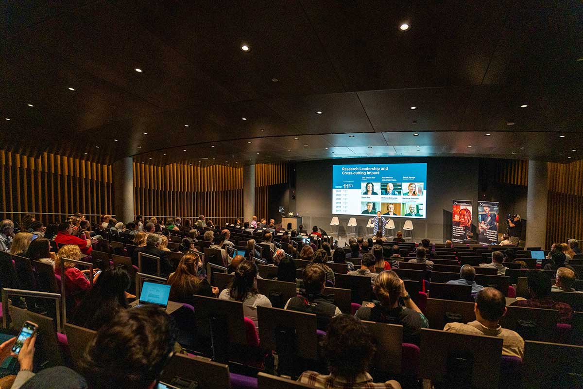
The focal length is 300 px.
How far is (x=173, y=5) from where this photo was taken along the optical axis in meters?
3.06

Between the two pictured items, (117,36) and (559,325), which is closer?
(559,325)

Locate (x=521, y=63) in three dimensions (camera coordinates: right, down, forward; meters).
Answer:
(3.09, -1.75, 4.08)

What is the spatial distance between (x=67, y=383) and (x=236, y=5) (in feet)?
10.7

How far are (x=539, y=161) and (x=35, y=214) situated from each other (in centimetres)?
2038

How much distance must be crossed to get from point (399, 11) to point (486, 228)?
47.0ft

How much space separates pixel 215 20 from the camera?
332 cm

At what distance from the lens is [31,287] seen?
385cm

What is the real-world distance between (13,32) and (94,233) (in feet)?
21.1

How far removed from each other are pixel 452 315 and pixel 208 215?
56.4 feet

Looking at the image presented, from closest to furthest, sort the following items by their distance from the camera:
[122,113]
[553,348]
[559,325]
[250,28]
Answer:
[553,348] → [559,325] → [250,28] → [122,113]

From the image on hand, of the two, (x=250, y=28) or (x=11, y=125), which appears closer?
(x=250, y=28)

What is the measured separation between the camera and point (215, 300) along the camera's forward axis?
8.32 ft

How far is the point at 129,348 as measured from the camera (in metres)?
1.01

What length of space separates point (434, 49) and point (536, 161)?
12.6 m

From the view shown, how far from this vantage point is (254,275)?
2.99 meters

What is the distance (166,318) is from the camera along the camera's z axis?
45.5 inches

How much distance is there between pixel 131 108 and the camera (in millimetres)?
6328

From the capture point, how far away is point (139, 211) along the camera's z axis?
1519 centimetres

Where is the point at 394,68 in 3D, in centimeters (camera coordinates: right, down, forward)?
(149, -181, 437)

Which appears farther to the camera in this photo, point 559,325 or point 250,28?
point 250,28

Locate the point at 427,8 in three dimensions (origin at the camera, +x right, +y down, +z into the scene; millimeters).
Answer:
(1354, -1852, 3016)

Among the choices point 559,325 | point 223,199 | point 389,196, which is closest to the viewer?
point 559,325
